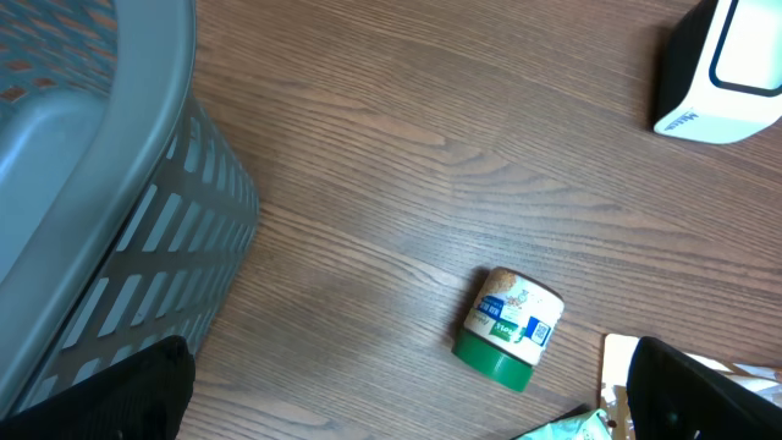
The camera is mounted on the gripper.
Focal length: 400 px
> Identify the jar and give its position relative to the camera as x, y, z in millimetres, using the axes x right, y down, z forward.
[86, 90, 306]
